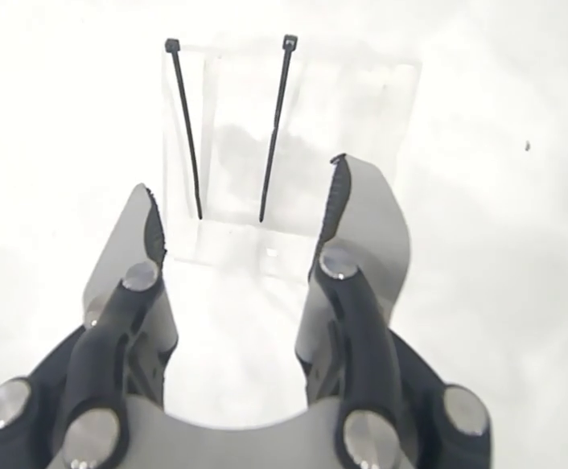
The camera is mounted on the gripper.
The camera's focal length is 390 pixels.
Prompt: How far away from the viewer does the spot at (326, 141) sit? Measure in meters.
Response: ~0.174 meters

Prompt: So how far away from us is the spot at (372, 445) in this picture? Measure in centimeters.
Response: ~6.7 centimeters

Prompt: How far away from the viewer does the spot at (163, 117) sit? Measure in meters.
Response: ~0.175 meters

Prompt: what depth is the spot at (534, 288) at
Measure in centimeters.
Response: ~19.6 centimeters

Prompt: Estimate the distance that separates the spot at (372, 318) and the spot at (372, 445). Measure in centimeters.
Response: ~2.0 centimeters

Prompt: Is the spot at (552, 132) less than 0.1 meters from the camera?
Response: no

